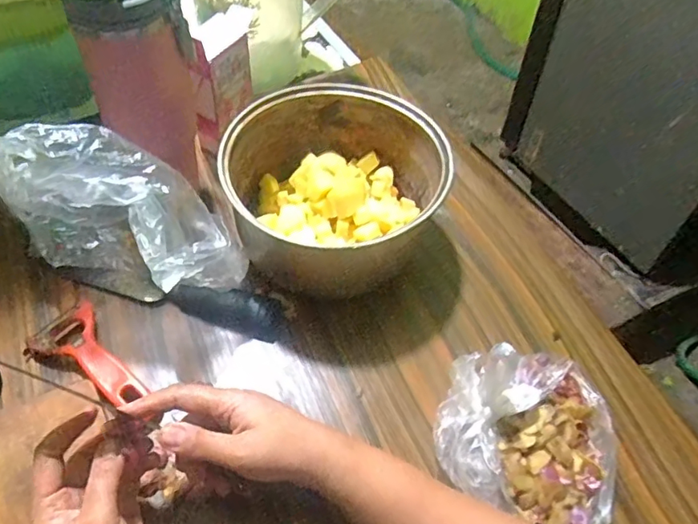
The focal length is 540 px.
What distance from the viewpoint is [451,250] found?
570 millimetres

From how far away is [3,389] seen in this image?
0.443 metres

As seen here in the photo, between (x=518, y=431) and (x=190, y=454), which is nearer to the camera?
(x=190, y=454)

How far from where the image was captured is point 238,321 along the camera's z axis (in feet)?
1.617

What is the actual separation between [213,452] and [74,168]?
0.739 ft

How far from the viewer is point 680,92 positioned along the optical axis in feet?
3.377

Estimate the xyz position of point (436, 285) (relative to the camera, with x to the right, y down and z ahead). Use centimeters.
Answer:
(8.4, 2.3, 54.3)

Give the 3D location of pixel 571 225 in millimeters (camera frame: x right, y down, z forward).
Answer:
(549, -91, 1408)

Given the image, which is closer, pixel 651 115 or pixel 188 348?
pixel 188 348

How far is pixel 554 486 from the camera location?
417 millimetres

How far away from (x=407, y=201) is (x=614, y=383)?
25.4 cm

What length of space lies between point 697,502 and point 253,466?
1.199 ft

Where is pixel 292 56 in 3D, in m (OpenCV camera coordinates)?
(-0.077, -0.272, 0.717)

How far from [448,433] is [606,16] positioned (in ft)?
3.301

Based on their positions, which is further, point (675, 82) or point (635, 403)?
point (675, 82)

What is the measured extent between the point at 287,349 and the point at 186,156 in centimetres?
22.4

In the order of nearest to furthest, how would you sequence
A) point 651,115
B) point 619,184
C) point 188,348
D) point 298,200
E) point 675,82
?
point 188,348
point 298,200
point 675,82
point 651,115
point 619,184

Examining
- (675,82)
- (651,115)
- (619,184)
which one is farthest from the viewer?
(619,184)

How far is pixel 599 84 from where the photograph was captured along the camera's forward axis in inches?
47.15

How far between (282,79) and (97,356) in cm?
45.3

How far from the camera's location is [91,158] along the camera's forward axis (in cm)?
38.0

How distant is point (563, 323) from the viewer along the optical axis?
53.5 centimetres

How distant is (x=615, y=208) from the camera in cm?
137.5
